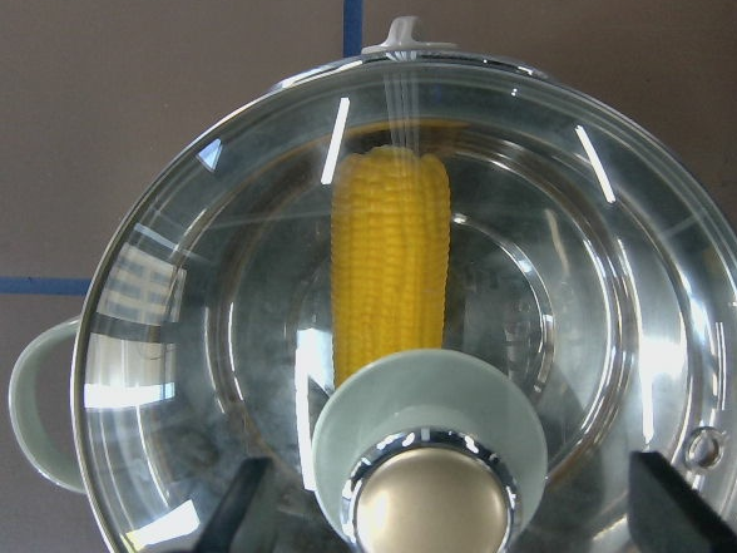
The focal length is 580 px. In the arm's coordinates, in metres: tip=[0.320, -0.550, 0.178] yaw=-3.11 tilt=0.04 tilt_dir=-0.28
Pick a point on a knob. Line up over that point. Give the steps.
Knob: at (433, 503)
Spot straight below the gripper: (447, 466)
Error right in the picture ≈ -0.004 m
Error up in the picture ≈ -0.001 m
Picture right, in the arm's axes = (cos(yaw), sin(yaw)) = (cos(-3.11), sin(-3.11)) = (-1.000, -0.032)
Picture up, in the arm's axes = (-sin(yaw), cos(yaw)) = (0.032, -1.000)
Move = error right × picture right + error up × picture up = -0.004 × (-1.000, -0.032) + (-0.001) × (0.032, -1.000) = (0.004, 0.001) m
New position = tip + move = (0.320, -0.550) + (0.004, 0.001) = (0.324, -0.549) m
Length of the move = √(0.004² + 0.001²) = 0.004 m
Lined up before moving (within 0.02 m)? 0.004 < 0.02, so yes
